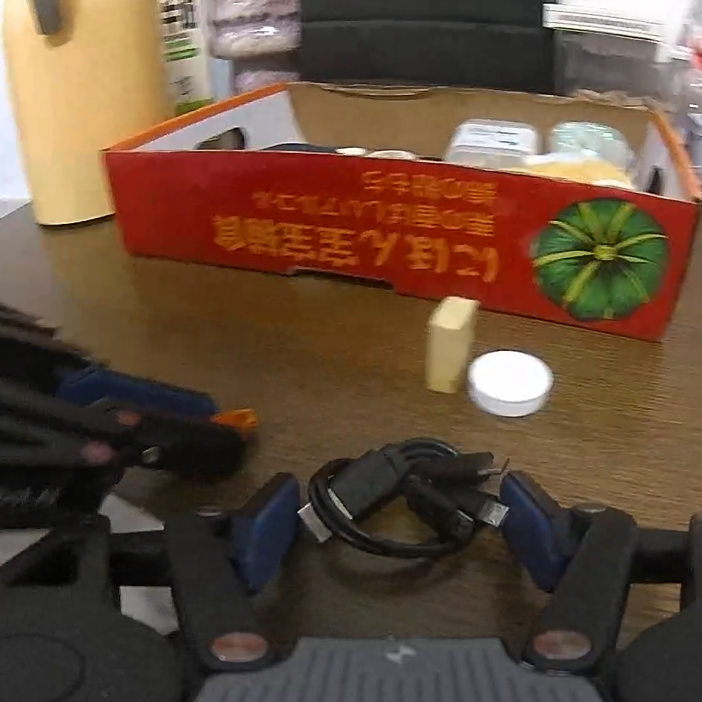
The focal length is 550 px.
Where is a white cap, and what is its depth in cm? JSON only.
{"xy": [509, 382], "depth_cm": 20.1}
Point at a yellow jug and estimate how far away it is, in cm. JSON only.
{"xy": [82, 39], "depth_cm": 29.7}
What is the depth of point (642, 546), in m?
0.09
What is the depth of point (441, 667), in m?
0.05
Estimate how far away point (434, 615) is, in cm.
13.7
